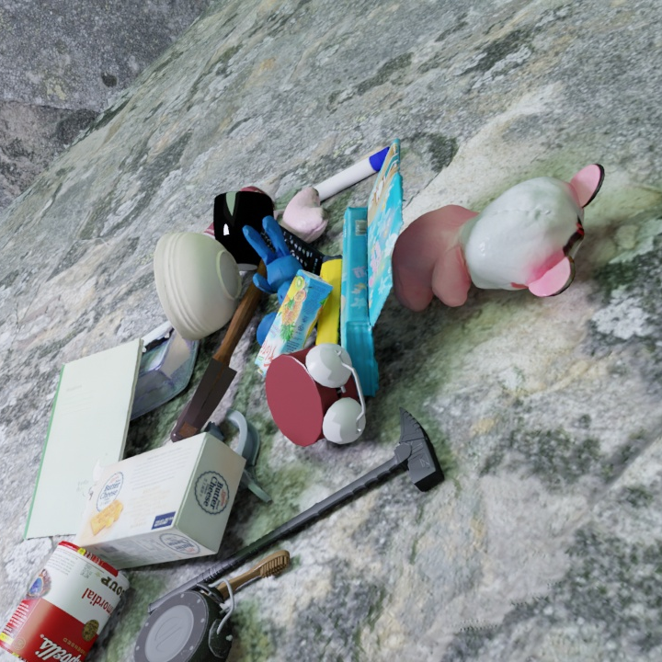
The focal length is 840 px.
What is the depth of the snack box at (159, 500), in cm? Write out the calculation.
Endpoints: (87, 501), (234, 501)
Physical size ≈ 15.2 cm
Size in the image = 234 - 87 = 147 px
Distance = focal length * physical size / size in the image = 840 * 15.2 / 147 = 86.9 cm
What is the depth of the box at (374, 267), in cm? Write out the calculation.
Endpoints: (384, 160), (374, 395)
Physical size ≈ 24.3 cm
Size in the image = sqrt((384 - 374)^2 + (395 - 160)^2) = 235 px
Distance = focal length * physical size / size in the image = 840 * 24.3 / 235 = 86.9 cm
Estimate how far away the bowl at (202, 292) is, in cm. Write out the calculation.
Endpoints: (195, 232), (195, 340)
Physical size ≈ 14.4 cm
Size in the image = 340 - 232 = 108 px
Distance = focal length * physical size / size in the image = 840 * 14.4 / 108 = 112.0 cm
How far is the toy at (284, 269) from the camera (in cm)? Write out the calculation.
Endpoints: (263, 217), (263, 343)
Physical size ≈ 15.3 cm
Size in the image = 343 - 217 = 126 px
Distance = focal length * physical size / size in the image = 840 * 15.3 / 126 = 102.0 cm
